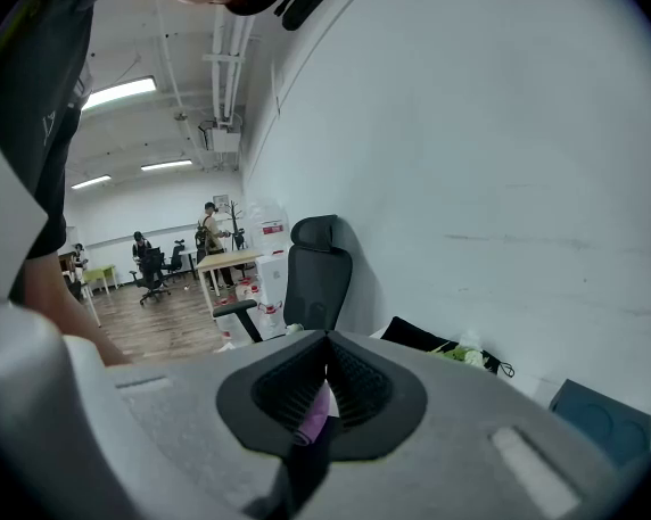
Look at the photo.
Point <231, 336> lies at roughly 180.9 cm from the camera.
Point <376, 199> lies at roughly 58.0 cm from the camera.
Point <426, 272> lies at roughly 45.9 cm from the camera.
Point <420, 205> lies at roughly 43.9 cm from the camera.
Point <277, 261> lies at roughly 146.4 cm from the camera.
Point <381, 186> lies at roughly 54.5 cm from the camera.
